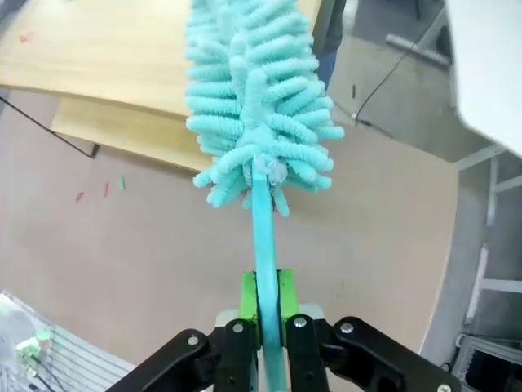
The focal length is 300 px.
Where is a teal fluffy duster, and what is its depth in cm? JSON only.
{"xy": [259, 105], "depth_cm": 13.3}
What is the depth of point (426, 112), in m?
1.315
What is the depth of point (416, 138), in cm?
130.6
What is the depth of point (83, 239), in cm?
54.1
